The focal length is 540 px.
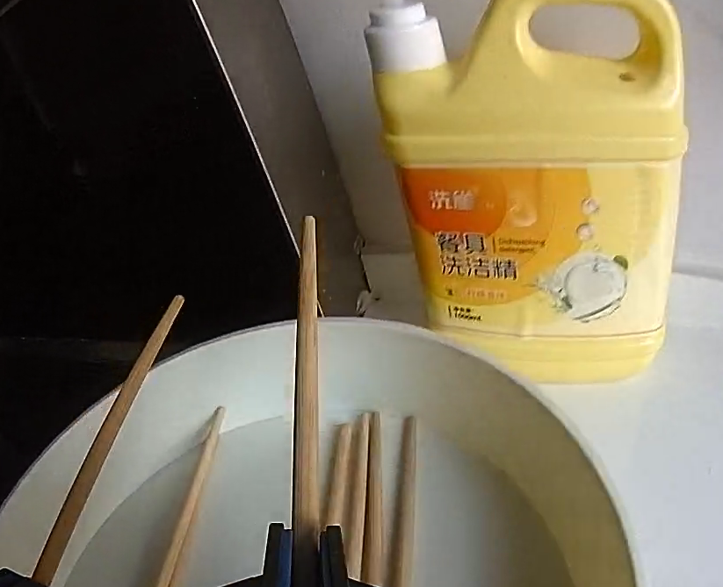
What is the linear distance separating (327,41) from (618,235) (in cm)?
19.6

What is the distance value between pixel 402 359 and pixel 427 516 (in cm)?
7.4

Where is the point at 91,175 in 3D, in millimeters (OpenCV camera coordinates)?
(-167, -83, 312)

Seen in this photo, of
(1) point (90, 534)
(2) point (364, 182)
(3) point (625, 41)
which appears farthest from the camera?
(2) point (364, 182)

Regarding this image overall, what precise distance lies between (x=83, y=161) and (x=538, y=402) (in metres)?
0.294

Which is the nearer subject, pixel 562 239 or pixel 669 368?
pixel 562 239

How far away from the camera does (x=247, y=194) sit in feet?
0.954

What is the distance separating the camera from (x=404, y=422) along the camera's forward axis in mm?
269

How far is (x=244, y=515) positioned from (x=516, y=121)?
22.2 cm

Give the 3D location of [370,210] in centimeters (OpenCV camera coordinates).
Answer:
(0.7, -5.8, 37.6)

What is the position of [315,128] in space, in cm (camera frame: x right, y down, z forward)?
(-2.6, -10.5, 33.1)

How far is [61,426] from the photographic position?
0.380m

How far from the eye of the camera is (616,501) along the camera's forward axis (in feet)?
0.510

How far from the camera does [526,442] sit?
21.3 cm

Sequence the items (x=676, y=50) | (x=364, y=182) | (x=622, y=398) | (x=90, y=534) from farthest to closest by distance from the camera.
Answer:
(x=364, y=182) → (x=622, y=398) → (x=90, y=534) → (x=676, y=50)

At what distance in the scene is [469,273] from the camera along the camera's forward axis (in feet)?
0.866

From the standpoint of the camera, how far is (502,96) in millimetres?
207

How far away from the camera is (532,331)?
0.273 m

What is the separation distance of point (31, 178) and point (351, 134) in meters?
0.224

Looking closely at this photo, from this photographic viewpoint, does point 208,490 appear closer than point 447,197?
No

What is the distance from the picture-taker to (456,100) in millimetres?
214

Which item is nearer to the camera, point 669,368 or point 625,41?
point 625,41

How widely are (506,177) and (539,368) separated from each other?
0.383ft
